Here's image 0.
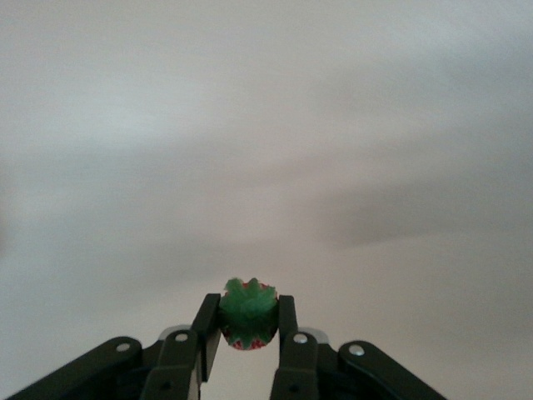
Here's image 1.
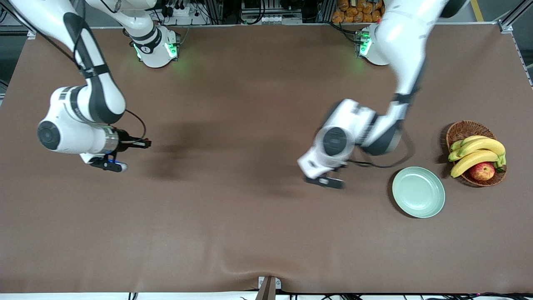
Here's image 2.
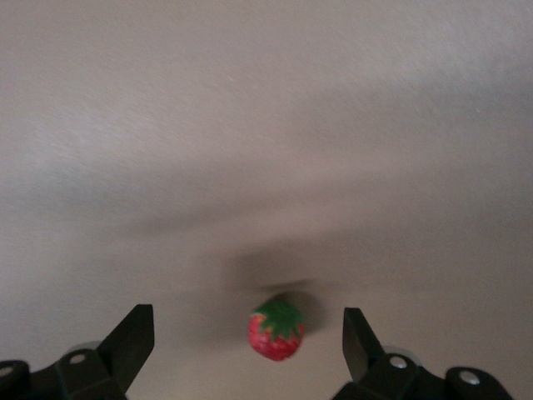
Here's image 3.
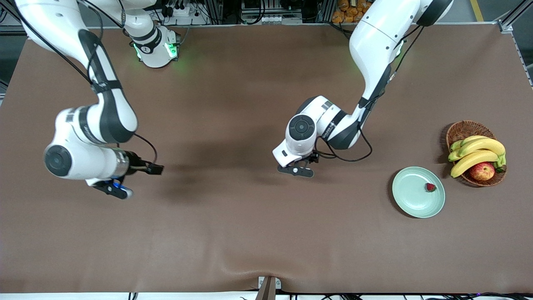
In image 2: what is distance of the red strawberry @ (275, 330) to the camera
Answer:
About 0.172 m.
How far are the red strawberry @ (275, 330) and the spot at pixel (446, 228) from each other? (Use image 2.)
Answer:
About 0.109 m.
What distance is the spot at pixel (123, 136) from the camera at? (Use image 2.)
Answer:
About 0.174 m.
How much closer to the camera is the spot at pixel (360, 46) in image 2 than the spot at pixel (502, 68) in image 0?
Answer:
0.056 m.
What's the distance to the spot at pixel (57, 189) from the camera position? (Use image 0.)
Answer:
About 0.271 m.
